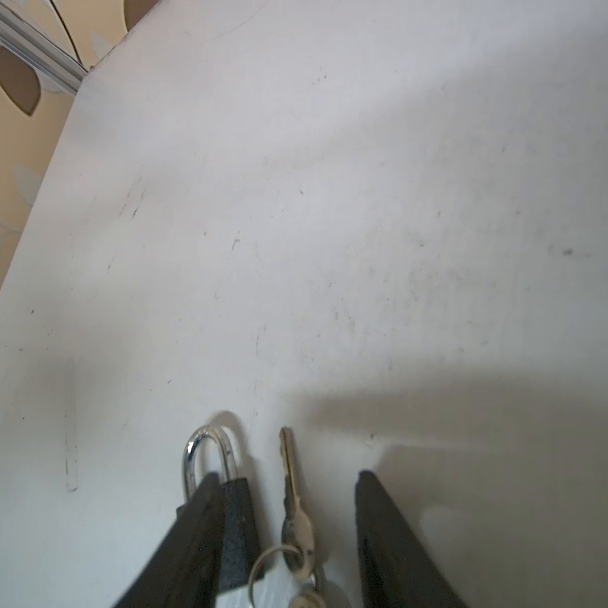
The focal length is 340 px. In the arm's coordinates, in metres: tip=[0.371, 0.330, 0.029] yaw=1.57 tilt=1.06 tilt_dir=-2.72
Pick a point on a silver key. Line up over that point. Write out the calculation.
Silver key: at (289, 487)
Going straight down, the gripper lands at: (322, 488)
Error right in the image ≈ -0.011 m
Error up in the image ≈ 0.000 m
Image right, in the arm's axes = (cos(yaw), sin(yaw)) = (cos(1.57), sin(1.57)) = (0.001, 1.000)
Image up, in the arm's axes = (-sin(yaw), cos(yaw)) = (-1.000, 0.001)
Move = error right × image right + error up × image up = -0.011 × (0.001, 1.000) + 0.000 × (-1.000, 0.001) = (0.000, -0.011) m
Target = tip + move = (0.371, 0.330) + (0.000, -0.011) = (0.371, 0.319) m
Length of the move = √(0.000² + (-0.011)²) = 0.011 m
Already lined up (within 0.02 m)? 0.011 < 0.02, so yes
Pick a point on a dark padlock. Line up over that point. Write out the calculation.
Dark padlock: at (233, 513)
Going straight down, the gripper lands at: (322, 488)
Error right in the image ≈ -0.028 m
Error up in the image ≈ -0.007 m
Image right, in the arm's axes = (cos(yaw), sin(yaw)) = (cos(1.57), sin(1.57)) = (0.001, 1.000)
Image up, in the arm's axes = (-sin(yaw), cos(yaw)) = (-1.000, 0.001)
Move = error right × image right + error up × image up = -0.028 × (0.001, 1.000) + (-0.007) × (-1.000, 0.001) = (0.007, -0.028) m
Target = tip + move = (0.371, 0.330) + (0.007, -0.028) = (0.378, 0.302) m
Length of the move = √(0.007² + (-0.028)²) = 0.029 m
Already lined up (within 0.02 m)? 0.029 ≥ 0.02, so no
